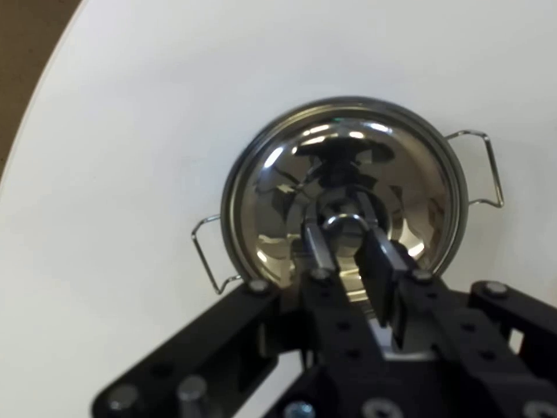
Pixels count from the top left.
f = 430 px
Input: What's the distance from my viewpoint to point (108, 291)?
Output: 240 mm
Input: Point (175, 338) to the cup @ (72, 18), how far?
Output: not in the image
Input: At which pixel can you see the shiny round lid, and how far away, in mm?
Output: (342, 163), 179 mm
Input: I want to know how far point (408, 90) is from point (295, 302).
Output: 129 mm
